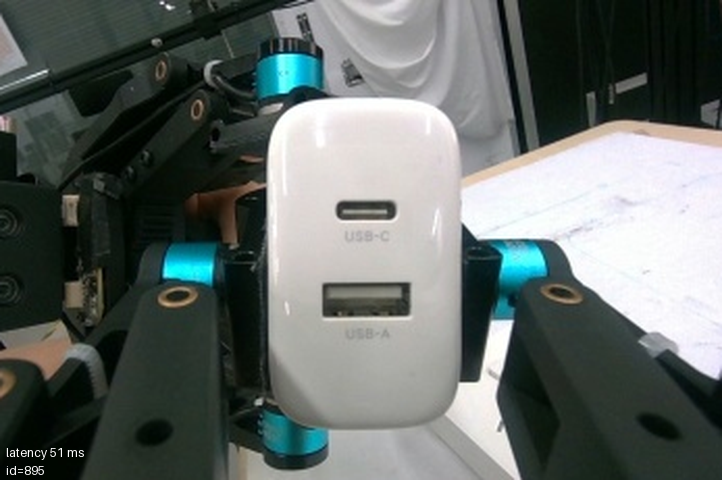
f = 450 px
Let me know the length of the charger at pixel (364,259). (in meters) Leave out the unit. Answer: 0.060
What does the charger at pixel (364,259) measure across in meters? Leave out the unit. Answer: 0.035
